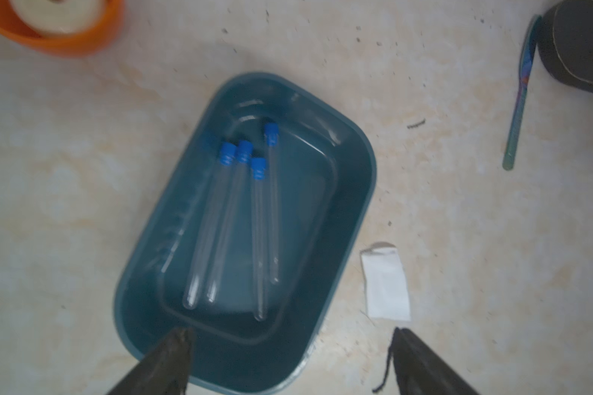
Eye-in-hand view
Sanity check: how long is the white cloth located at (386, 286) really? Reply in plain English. It measures roughly 8.2 cm.
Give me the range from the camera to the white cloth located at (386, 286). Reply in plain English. Looks like 30.3 cm.
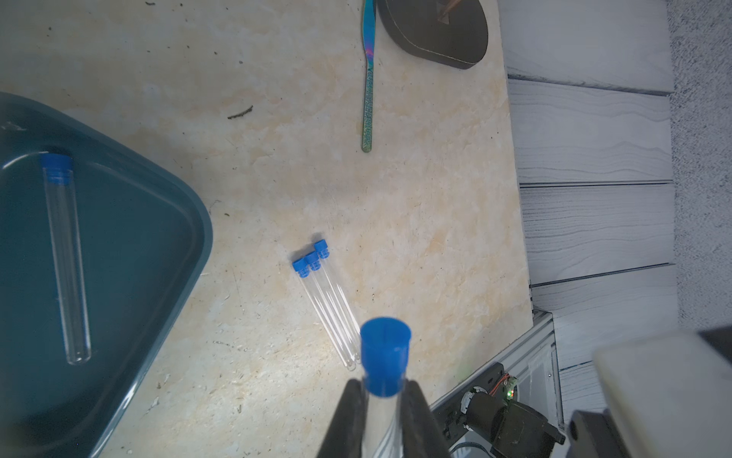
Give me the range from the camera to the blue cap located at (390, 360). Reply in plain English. Looks like 7.4 cm.
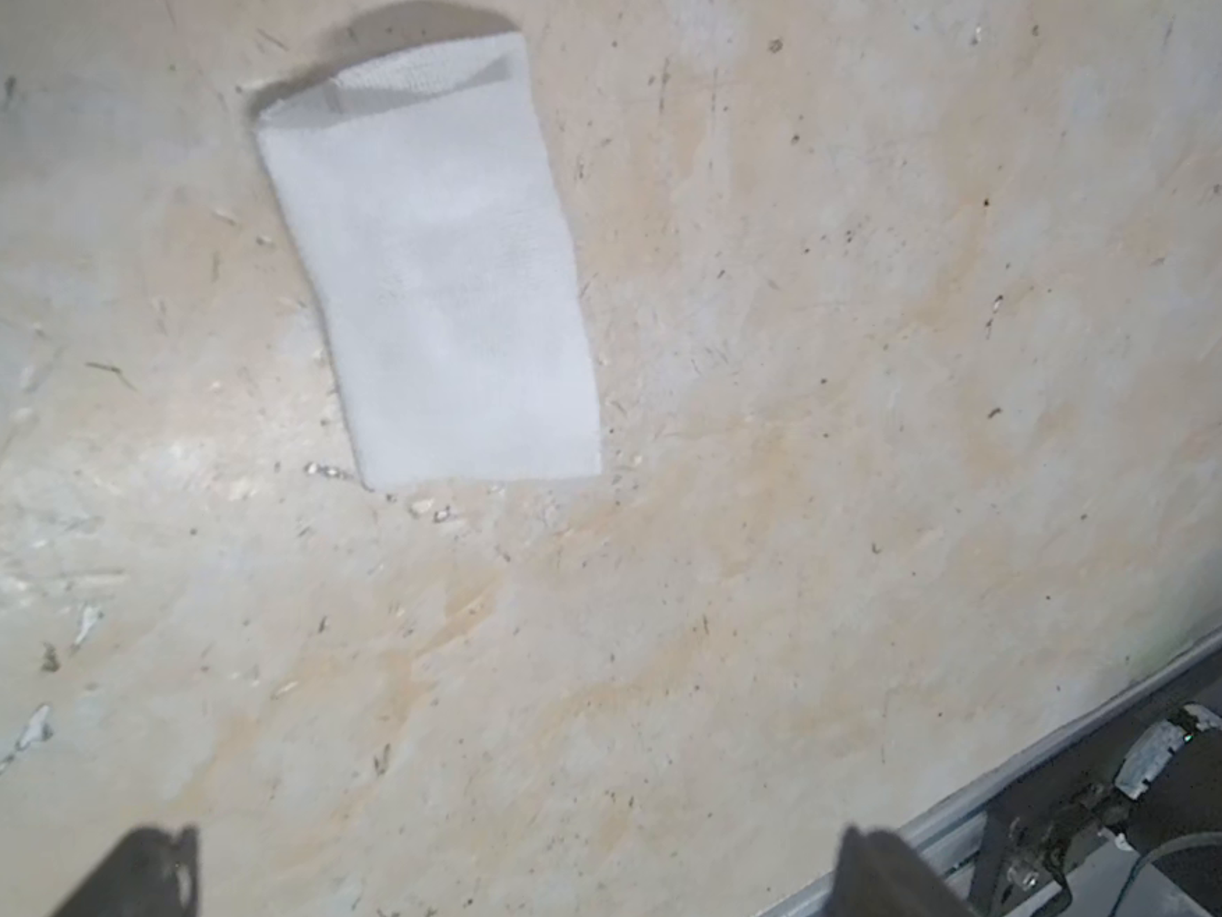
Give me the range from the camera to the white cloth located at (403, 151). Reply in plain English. Looks like 15.3 cm.
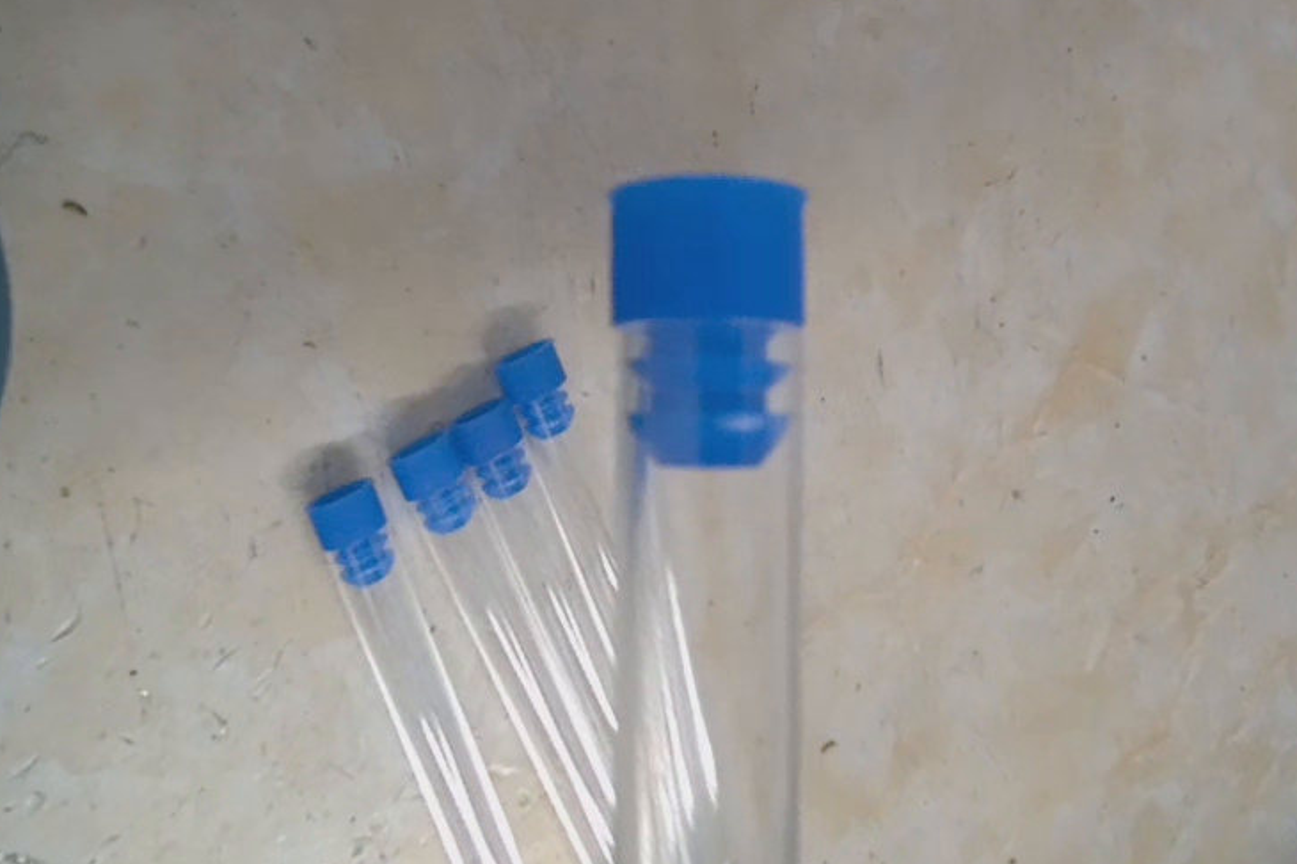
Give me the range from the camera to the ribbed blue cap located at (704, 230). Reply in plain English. Looks like 7.9 cm.
